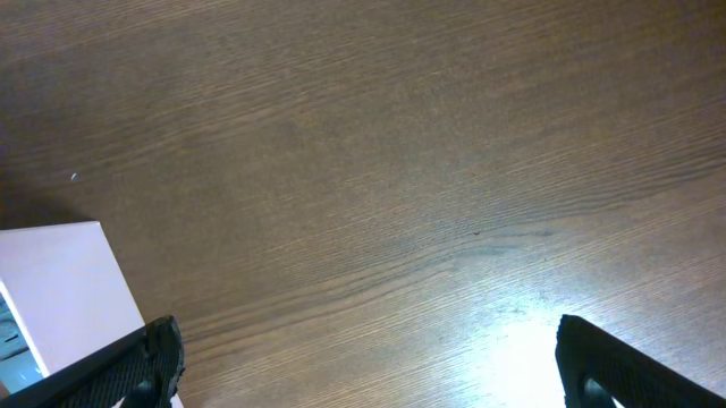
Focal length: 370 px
Prompt: Give the 3D distance separating the surface at (270, 61) and the surface at (126, 170). (Unit: metres)
Response: Roughly 0.146 m.

Prompt: The surface at (77, 300) or the surface at (126, 170), farther from camera?
Response: the surface at (126, 170)

Prompt: Tell me how far into the scene the surface at (259, 348) sits, measured from the camera. (Unit: metres)
Response: It's about 0.306 m away.

Prompt: What depth would a depth sensor at the camera report for the surface at (604, 126)? (Unit: metres)
Response: 0.336 m, roughly.

Prompt: What depth would a depth sensor at the camera report for the surface at (270, 61)? (Unit: metres)
Response: 0.305 m from the camera.

Prompt: Need depth of the surface at (155, 282) from the camera. (Unit: metres)
Response: Somewhere near 0.297 m.

Prompt: Give me the depth of the surface at (209, 368). (Unit: metres)
Response: The surface at (209, 368) sits about 0.302 m away.

